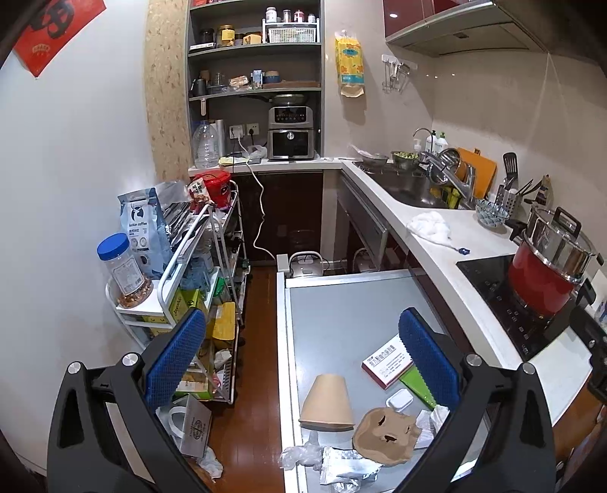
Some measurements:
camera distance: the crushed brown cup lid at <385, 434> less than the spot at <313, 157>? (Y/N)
Y

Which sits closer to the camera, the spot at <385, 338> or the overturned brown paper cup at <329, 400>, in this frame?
The overturned brown paper cup at <329, 400>

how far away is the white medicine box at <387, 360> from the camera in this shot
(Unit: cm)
About 37.8 cm

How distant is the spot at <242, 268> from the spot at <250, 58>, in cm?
About 136.6 cm

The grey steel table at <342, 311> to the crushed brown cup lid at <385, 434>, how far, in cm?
About 30.5 cm

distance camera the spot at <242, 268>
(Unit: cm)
About 147.9 cm

